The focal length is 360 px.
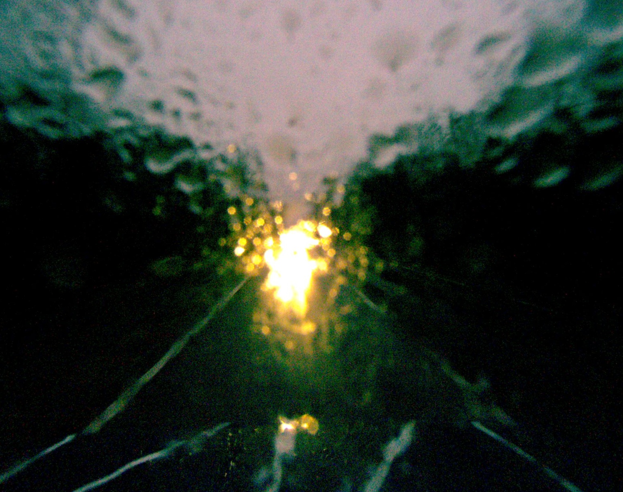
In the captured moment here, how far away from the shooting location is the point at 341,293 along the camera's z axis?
10.2 metres

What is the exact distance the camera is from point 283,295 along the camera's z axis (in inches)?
392

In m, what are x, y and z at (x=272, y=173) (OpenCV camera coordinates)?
(-6.35, -11.61, 58.24)

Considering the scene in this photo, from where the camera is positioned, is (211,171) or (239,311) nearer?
(239,311)

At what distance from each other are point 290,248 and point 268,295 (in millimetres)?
22171

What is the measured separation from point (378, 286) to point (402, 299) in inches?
92.1

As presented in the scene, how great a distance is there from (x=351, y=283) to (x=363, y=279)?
1095 mm

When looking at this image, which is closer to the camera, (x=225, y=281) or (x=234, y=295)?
(x=234, y=295)

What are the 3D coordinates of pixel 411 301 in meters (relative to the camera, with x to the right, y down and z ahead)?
(2.43, 1.34, 9.05)

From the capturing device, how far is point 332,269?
1688cm

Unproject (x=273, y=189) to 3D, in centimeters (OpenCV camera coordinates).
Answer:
(-607, -883, 5689)

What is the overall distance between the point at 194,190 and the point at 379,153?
134ft

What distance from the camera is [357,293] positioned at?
32.9ft

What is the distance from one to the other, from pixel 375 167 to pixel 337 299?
60.0 metres

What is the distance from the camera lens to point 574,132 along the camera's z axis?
17.0m

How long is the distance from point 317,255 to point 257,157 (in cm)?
3575

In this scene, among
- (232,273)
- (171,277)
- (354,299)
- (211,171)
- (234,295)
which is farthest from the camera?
(211,171)

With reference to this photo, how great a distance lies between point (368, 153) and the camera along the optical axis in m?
62.7

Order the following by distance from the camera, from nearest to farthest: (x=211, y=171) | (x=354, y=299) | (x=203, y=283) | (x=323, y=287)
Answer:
(x=354, y=299) < (x=323, y=287) < (x=203, y=283) < (x=211, y=171)

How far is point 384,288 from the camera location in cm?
1104

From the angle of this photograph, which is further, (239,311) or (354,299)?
(354,299)

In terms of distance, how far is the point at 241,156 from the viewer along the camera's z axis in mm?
54279

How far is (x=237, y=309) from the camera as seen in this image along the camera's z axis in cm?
822
